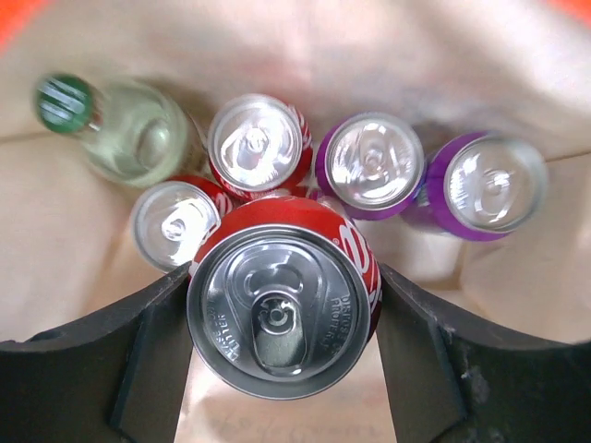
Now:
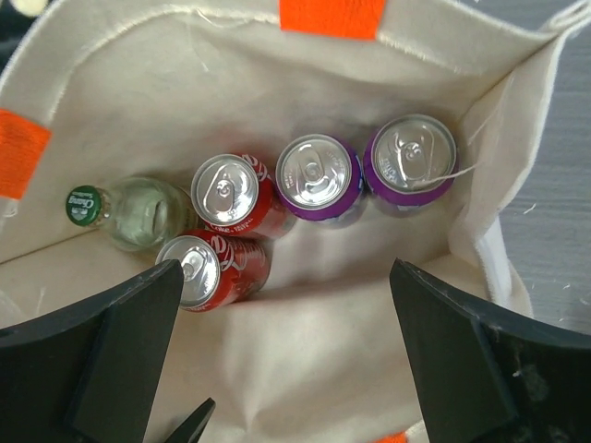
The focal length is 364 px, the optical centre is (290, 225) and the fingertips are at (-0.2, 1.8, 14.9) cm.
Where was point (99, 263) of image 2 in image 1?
[61, 184]
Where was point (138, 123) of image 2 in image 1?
[174, 15]
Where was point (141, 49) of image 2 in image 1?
out of view
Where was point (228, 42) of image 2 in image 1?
out of view
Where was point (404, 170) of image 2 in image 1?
[481, 201]
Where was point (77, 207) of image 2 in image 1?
[52, 102]
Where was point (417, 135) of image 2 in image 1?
[507, 165]
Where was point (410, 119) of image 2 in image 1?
[512, 144]
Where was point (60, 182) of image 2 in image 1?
[36, 57]
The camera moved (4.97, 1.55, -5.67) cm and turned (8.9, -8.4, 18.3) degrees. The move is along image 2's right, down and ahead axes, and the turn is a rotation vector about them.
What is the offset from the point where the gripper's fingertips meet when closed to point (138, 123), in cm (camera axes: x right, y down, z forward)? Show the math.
Same point in image 1: (174, 15)
Lens distortion: small
With the camera's turn undone = (174, 15) rotated by (-8.9, 8.4, -18.3) degrees = (191, 124)
Parallax in x = 191 - 138 = 53 px
Pixels from centre = 191 - 290 = -99 px
Depth = (focal length * move right - pixels from centre * move ahead) / parallax = (364 * 4.97 - (-99) * (-5.67)) / 53 = (1809.08 - 561.33) / 53 = 1247.75 / 53 = 23.5 cm
Right of the camera ≈ -10.0 cm
Down from the camera ≈ -6.7 cm
Offset = (right, down, depth) - fingertips = (-10.0, -6.7, 23.5) - (-0.2, 1.8, 14.9) = (-9.8, -8.5, 8.6) cm
Would closing now pinch that exact spot? no
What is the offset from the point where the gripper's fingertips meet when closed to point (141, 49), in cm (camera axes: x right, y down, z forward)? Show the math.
Same point in image 1: out of view, so can't triangulate
Depth by eye ≈ 18.8 cm
Right of the camera ≈ -7.8 cm
Down from the camera ≈ -9.2 cm
Offset = (right, down, depth) - fingertips = (-7.8, -9.2, 18.8) - (-0.2, 1.8, 14.9) = (-7.6, -11.0, 3.9) cm
Would closing now pinch that exact spot? no
